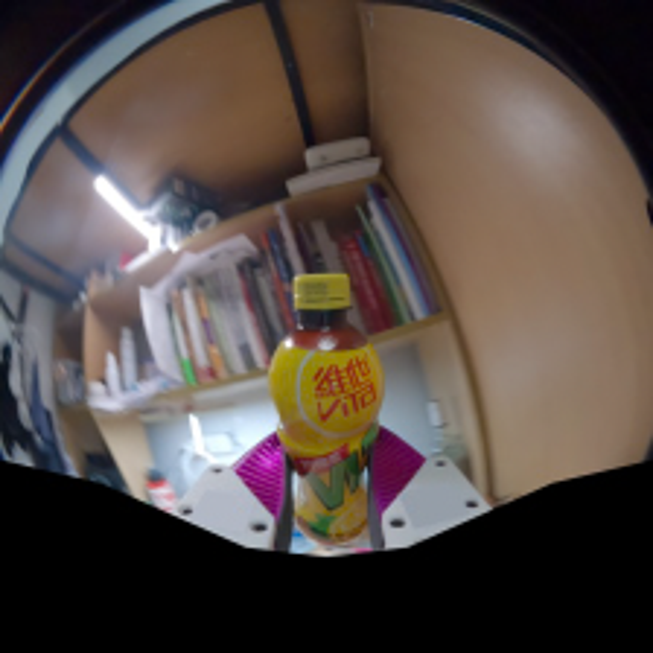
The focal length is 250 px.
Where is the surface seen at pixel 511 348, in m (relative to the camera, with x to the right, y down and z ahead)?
(0.250, 0.032, 0.280)

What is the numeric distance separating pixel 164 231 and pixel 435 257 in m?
0.700

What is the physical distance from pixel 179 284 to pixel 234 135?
1.316 ft

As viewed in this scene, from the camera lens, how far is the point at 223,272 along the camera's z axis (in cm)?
56.3

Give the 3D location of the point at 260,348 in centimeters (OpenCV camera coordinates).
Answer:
(-13.8, 4.8, 51.1)

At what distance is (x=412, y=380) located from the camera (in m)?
0.778

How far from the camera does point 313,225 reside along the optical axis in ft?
1.743

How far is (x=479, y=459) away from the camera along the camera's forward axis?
0.376m

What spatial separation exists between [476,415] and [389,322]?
257 mm

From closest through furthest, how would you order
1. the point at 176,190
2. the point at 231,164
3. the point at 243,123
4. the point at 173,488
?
1. the point at 243,123
2. the point at 176,190
3. the point at 231,164
4. the point at 173,488

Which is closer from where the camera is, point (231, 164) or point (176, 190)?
point (176, 190)

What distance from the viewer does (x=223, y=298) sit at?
548mm

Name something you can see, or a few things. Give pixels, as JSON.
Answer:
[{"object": "wooden bookshelf", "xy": [237, 389]}, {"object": "bright ceiling lamp", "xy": [120, 205]}]

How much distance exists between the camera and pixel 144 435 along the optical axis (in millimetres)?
688

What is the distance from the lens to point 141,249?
673mm

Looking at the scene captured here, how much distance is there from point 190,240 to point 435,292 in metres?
0.576

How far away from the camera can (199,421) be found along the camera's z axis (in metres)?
0.808

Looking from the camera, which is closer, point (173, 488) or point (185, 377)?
point (185, 377)
